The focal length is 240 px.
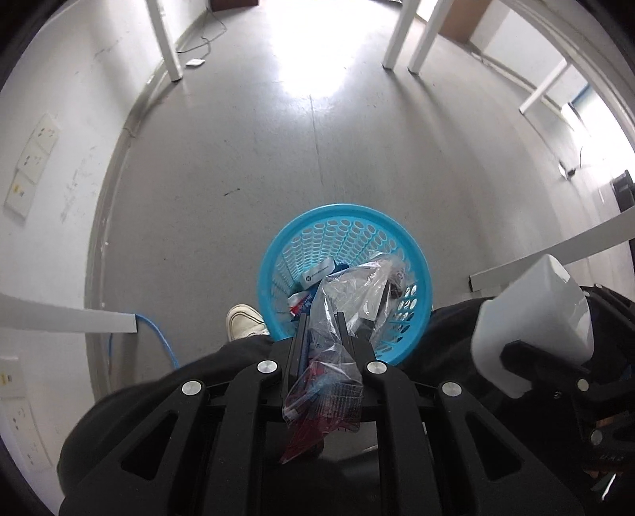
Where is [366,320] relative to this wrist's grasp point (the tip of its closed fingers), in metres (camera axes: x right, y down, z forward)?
(0.028, 0.000, 0.013)

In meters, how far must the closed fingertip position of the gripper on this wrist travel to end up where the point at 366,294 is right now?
0.041

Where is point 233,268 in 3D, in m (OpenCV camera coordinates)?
(-0.217, 0.015, 0.583)

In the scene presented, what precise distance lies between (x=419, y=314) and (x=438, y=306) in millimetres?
325

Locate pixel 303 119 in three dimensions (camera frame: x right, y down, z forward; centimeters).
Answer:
(-5.6, -48.0, 71.6)

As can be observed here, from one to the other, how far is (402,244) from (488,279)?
38.1 cm

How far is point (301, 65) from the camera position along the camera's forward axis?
0.803 m

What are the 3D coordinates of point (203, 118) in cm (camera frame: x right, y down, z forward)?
(-41.9, -51.7, 68.8)

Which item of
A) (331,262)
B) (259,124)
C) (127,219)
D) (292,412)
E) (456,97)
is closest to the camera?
(292,412)

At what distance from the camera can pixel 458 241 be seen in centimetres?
66.7

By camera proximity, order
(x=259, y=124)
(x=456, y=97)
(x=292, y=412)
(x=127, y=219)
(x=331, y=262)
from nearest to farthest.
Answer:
(x=292, y=412)
(x=331, y=262)
(x=127, y=219)
(x=259, y=124)
(x=456, y=97)

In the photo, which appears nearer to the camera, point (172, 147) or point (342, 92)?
point (172, 147)

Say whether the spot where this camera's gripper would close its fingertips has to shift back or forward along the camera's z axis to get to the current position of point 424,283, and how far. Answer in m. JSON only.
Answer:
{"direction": "forward", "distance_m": 0.229}

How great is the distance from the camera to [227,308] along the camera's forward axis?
558 millimetres

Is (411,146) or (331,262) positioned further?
(411,146)

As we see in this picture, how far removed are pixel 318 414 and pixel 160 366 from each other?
25.14 inches

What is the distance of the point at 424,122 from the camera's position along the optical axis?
78.0cm

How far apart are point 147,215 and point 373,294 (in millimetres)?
722

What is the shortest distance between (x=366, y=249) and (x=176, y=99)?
977mm

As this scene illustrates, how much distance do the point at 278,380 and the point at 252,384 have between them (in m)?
0.011

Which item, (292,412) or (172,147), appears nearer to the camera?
(292,412)

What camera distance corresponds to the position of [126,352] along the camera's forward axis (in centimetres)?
48.9

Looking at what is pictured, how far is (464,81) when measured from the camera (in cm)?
95.9

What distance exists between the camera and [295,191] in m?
0.648

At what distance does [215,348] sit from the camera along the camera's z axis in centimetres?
53.1

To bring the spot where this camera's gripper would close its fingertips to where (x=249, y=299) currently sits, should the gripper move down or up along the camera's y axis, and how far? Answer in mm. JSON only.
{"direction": "down", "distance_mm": 52}

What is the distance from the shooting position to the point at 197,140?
66.4cm
